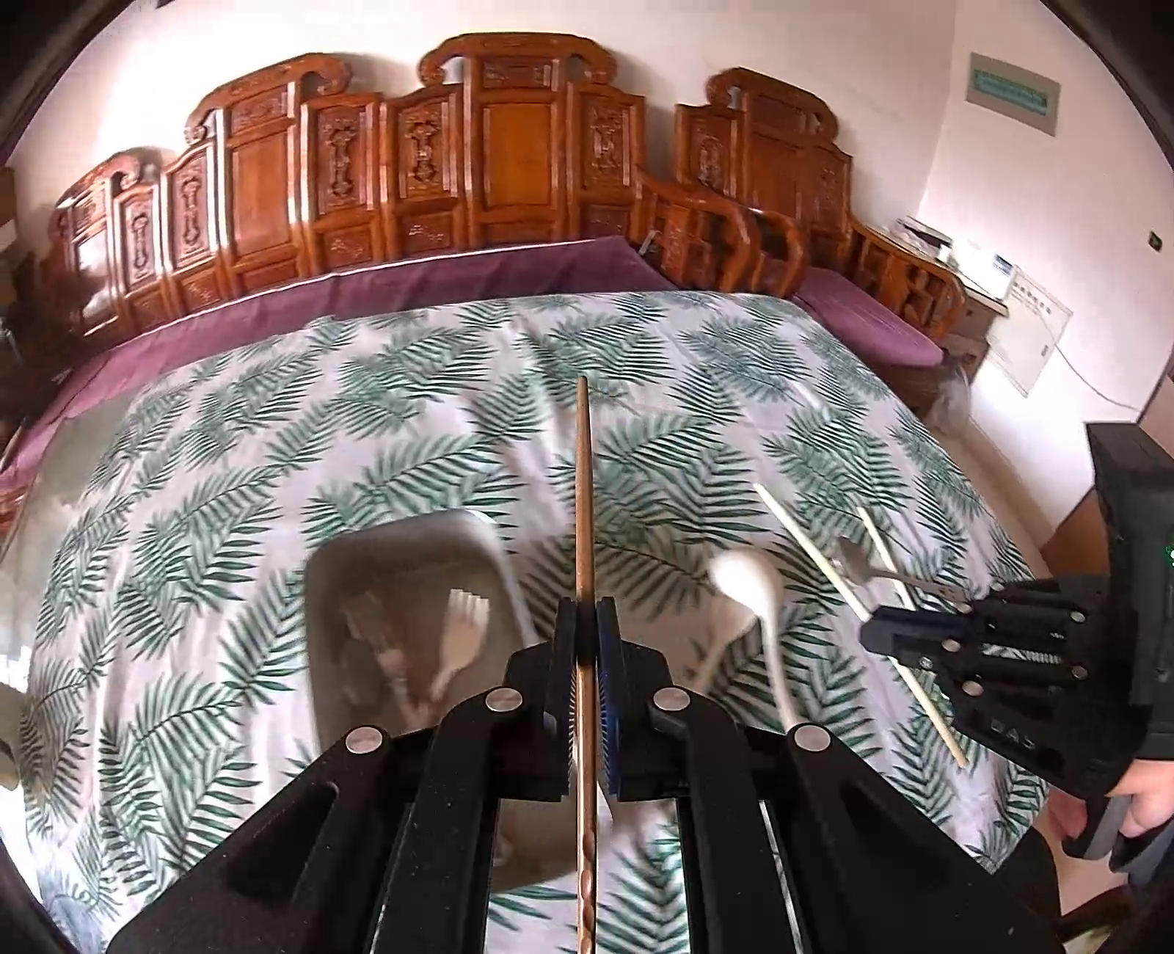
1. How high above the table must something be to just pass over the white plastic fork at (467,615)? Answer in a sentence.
Measured up from the table, the highest point of the white plastic fork at (467,615) is at 2.4 cm.
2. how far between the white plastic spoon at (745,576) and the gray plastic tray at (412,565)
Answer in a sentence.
The vector from the white plastic spoon at (745,576) to the gray plastic tray at (412,565) has a length of 21.7 cm.
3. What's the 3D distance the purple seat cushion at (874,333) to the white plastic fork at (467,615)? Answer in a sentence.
distance from the purple seat cushion at (874,333) to the white plastic fork at (467,615) is roughly 109.8 cm
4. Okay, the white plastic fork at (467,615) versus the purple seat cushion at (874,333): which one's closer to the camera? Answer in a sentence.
Of the white plastic fork at (467,615) and the purple seat cushion at (874,333), the camera is closer to the white plastic fork.
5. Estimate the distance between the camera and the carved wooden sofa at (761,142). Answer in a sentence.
The estimated depth of the carved wooden sofa at (761,142) from the camera is 98.7 cm.
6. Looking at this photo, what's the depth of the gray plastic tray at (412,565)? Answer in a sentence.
The depth at the gray plastic tray at (412,565) is 27.2 cm.
